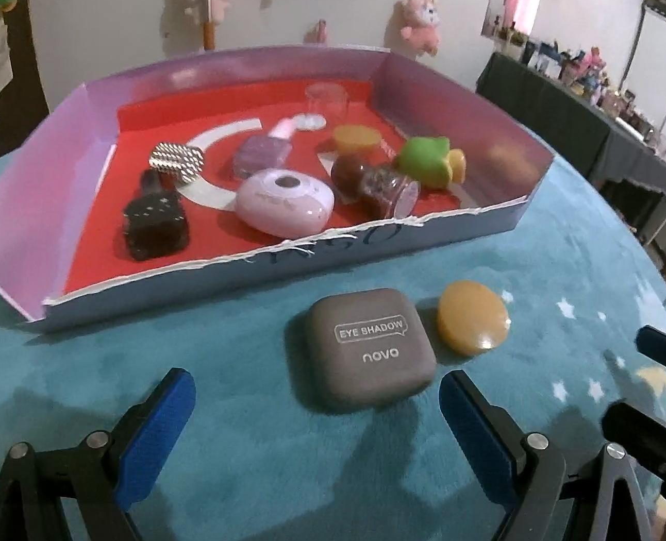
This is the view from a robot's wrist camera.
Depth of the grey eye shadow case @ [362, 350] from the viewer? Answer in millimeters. approx. 116 mm
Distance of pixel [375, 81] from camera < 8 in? no
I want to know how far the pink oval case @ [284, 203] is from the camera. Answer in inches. approx. 6.0 in
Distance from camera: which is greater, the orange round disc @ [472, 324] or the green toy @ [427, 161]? the green toy
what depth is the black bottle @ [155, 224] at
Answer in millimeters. approx. 137 mm
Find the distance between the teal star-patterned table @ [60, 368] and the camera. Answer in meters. approx. 0.104 m
